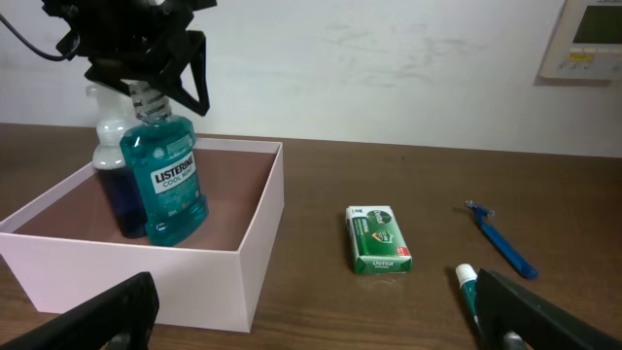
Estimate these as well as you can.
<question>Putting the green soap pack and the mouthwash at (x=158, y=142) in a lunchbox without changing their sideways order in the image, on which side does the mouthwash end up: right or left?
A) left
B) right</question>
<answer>A</answer>
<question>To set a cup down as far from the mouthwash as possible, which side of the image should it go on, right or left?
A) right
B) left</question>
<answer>A</answer>
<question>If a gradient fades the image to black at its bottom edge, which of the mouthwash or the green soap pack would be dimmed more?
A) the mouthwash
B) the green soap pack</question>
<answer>B</answer>
